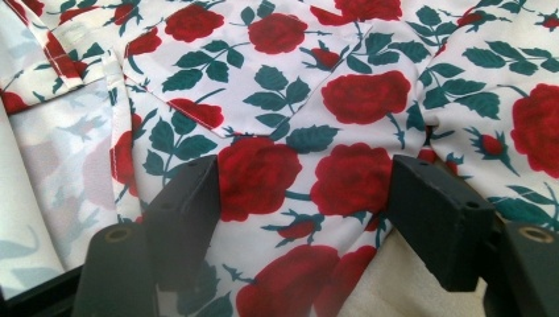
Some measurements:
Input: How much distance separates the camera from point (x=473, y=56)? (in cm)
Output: About 13.9 cm
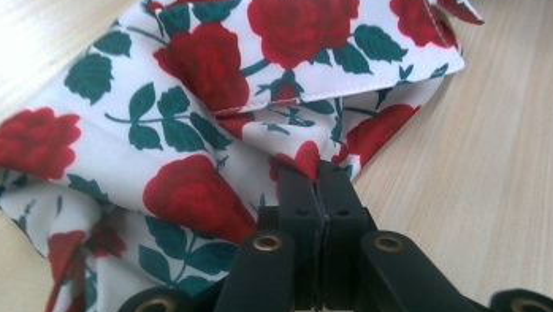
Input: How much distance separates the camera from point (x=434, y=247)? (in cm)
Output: About 12.7 cm
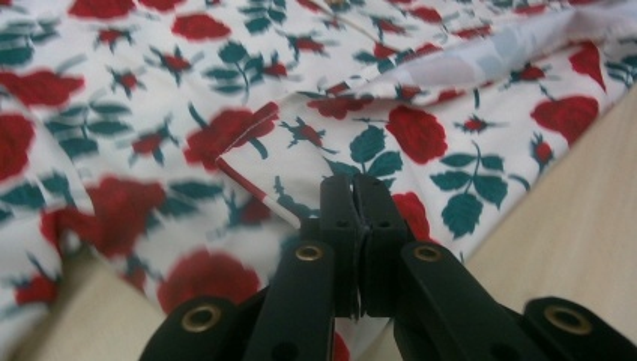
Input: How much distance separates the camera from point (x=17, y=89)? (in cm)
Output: About 14.1 cm
